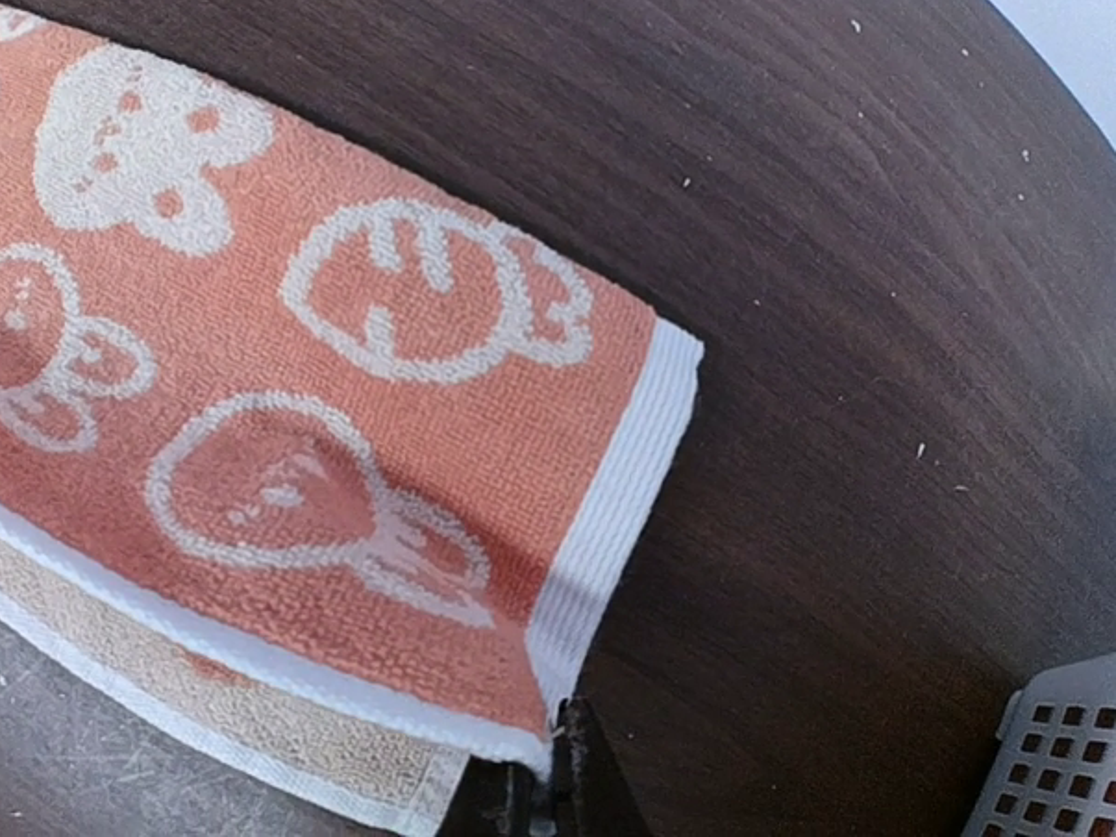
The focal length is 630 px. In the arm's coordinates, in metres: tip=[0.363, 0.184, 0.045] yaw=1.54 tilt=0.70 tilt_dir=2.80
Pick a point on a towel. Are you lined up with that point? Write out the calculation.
Towel: at (315, 424)
Going straight down, the gripper lands at: (503, 682)
Gap right in the image ≈ -0.039 m
Gap up in the image ≈ 0.054 m
Image right, in the arm's axes = (cos(yaw), sin(yaw)) = (cos(1.54), sin(1.54)) = (0.031, 1.000)
Image up, in the arm's axes = (-sin(yaw), cos(yaw)) = (-1.000, 0.031)
Move = gap right × image right + gap up × image up = -0.039 × (0.031, 1.000) + 0.054 × (-1.000, 0.031) = (-0.055, -0.037) m
Goal = tip + move = (0.363, 0.184) + (-0.055, -0.037) = (0.308, 0.147) m
Distance to move = √((-0.055)² + (-0.037)²) = 0.066 m
Lined up (within 0.02 m)? 0.066 ≥ 0.02, so no
